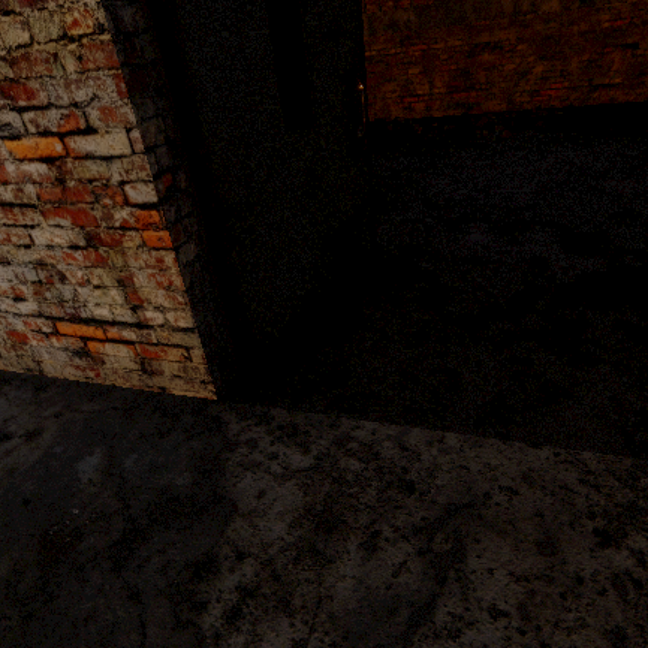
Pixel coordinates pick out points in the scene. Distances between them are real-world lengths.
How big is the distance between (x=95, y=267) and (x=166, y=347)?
479 millimetres

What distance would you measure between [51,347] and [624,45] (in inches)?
387

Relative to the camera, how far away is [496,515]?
161cm

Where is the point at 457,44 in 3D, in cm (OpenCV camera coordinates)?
(245, -511, 895)

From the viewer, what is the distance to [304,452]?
1975 millimetres

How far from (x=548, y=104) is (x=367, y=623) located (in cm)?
988

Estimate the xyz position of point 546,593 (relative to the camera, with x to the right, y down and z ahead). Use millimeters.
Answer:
(649, 787, 1364)

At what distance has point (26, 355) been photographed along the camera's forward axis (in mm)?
2708

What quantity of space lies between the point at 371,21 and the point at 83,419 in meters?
7.87

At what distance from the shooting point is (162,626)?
1.41 meters

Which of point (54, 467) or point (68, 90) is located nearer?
point (68, 90)

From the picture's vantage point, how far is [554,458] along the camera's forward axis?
1793 millimetres

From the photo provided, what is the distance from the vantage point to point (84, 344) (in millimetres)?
2486

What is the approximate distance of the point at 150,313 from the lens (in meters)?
2.21

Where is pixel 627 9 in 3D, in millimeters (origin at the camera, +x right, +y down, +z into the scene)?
(4955, -5102, 7939)

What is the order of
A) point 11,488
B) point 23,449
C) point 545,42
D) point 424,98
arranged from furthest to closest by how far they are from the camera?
point 424,98, point 545,42, point 23,449, point 11,488

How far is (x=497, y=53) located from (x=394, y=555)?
9.66 meters

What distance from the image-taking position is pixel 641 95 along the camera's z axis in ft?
27.6

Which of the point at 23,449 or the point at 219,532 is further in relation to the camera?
the point at 23,449

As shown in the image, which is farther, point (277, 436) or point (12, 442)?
point (12, 442)

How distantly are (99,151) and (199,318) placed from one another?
765 mm

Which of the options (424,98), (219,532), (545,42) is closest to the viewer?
(219,532)

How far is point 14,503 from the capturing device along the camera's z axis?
6.29 ft
